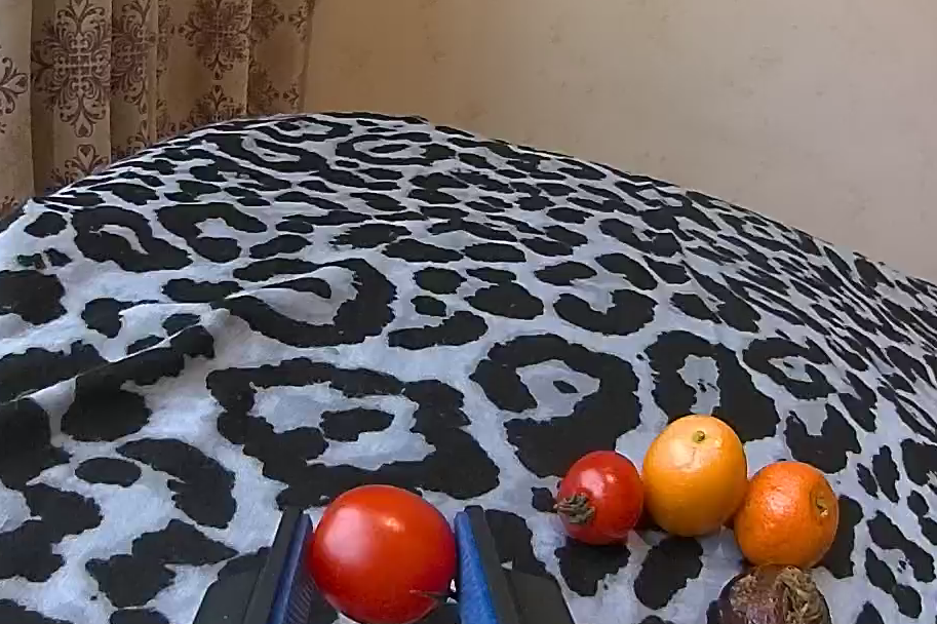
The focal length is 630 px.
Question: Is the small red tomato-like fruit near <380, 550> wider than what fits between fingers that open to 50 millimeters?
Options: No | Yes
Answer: No

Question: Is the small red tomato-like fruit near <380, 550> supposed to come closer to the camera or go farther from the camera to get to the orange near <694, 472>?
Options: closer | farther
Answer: farther

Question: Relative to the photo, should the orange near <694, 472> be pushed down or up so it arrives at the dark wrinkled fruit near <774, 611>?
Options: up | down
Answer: down

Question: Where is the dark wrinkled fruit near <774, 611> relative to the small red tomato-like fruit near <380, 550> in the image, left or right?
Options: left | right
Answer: right

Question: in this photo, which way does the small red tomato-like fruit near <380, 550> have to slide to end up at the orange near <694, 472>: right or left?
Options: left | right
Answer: right

